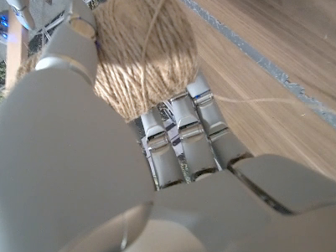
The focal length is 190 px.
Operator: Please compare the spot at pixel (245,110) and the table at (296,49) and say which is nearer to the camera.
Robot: The table at (296,49) is closer to the camera.
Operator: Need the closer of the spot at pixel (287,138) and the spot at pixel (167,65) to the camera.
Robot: It's the spot at pixel (167,65).
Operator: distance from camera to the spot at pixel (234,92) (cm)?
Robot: 42.7 cm.
